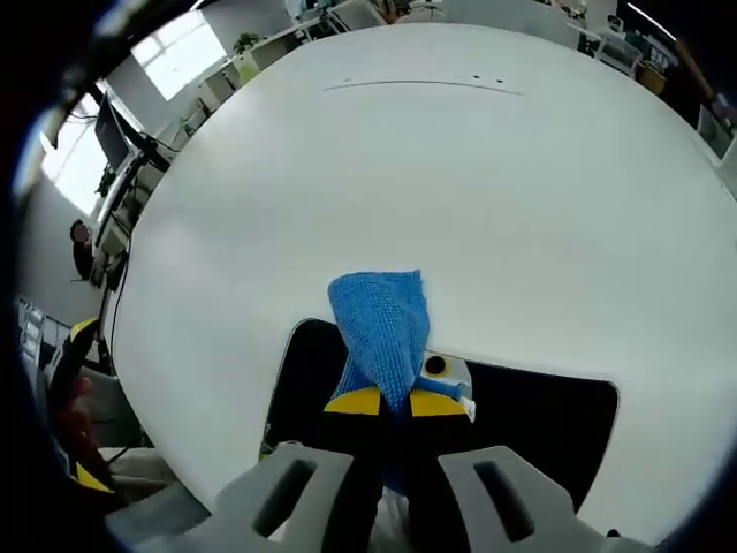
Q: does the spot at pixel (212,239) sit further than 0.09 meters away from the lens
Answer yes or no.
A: yes
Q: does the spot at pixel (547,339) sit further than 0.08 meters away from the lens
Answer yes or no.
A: yes
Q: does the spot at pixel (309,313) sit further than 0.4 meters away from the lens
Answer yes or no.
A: no
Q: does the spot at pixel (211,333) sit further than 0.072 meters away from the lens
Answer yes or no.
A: yes
